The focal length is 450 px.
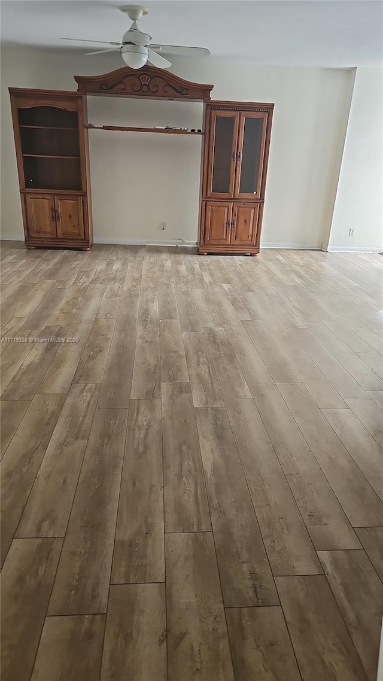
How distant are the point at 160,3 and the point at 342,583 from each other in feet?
14.0

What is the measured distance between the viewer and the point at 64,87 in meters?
5.96

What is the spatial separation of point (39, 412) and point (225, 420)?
0.99 m

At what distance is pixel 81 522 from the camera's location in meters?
1.70

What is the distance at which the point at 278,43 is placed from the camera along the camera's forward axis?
488 centimetres

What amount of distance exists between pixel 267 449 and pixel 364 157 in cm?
575

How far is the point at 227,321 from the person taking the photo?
152 inches

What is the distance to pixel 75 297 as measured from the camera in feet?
14.0

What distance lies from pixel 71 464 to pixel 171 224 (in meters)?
5.14

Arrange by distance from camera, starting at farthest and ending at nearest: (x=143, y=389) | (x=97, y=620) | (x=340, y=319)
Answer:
1. (x=340, y=319)
2. (x=143, y=389)
3. (x=97, y=620)

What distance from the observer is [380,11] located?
3729mm

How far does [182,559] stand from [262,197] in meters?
5.36

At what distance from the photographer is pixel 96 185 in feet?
20.9

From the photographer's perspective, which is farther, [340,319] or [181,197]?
[181,197]

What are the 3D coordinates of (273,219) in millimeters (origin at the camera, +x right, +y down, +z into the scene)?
(1224, -1807, 6816)

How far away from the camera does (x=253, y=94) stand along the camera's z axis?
621cm

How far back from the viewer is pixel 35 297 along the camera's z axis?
4.21 m

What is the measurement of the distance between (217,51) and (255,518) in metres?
5.50

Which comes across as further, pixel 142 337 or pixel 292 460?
pixel 142 337

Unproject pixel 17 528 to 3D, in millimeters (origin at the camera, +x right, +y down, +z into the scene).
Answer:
(-638, 689, 1664)

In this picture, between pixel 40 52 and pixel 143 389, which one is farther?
pixel 40 52

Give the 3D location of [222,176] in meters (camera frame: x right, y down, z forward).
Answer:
(0.41, -2.16, 6.00)

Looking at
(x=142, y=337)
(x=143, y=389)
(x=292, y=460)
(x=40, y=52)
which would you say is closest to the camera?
(x=292, y=460)
